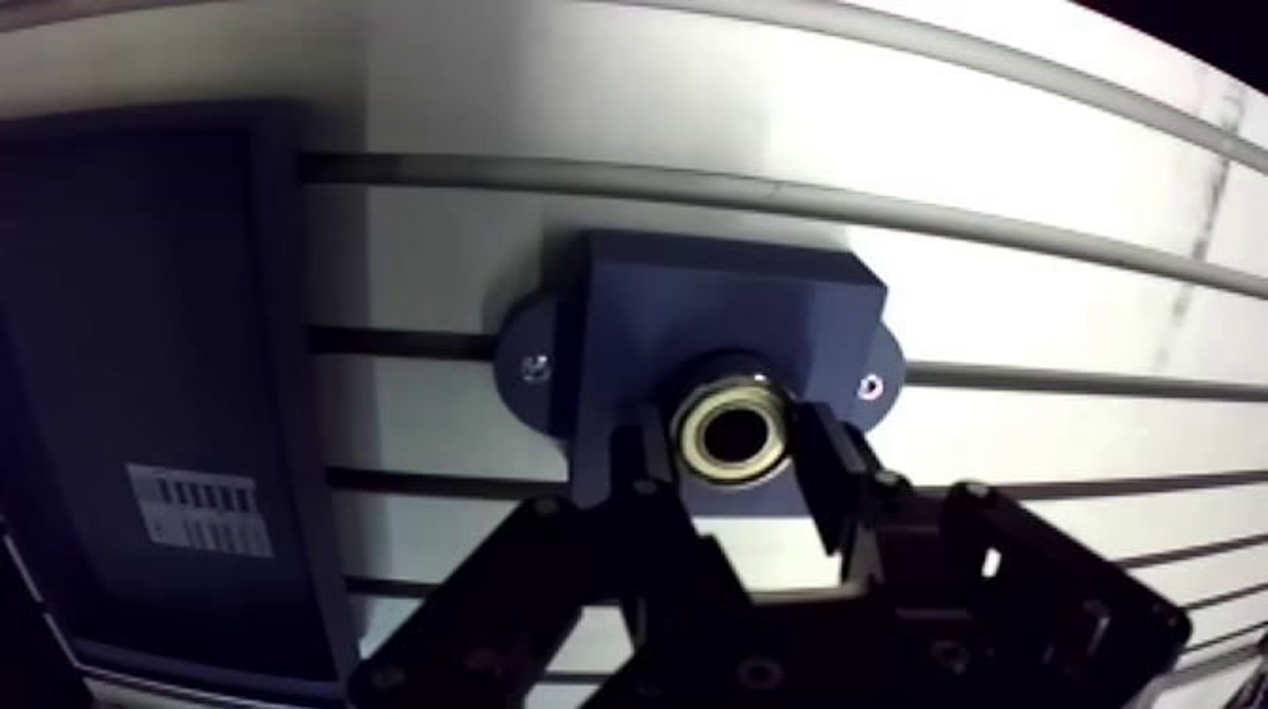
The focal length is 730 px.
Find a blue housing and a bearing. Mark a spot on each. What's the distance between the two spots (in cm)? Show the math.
Blue housing: at (727, 310), depth: about 17.3 cm
Bearing: at (740, 430), depth: about 17.8 cm
Gap in the image plane: about 3.0 cm
Depth gap = 17.8 - 17.3 = 0.5 cm
Straight-line distance = sqrt(gap in the image plane^2 + depth gap^2) = sqrt(3.0^2 + 0.5^2) = 3.0 cm
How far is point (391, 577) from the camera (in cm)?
24.1
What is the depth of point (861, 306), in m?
0.174
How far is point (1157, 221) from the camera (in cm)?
19.2
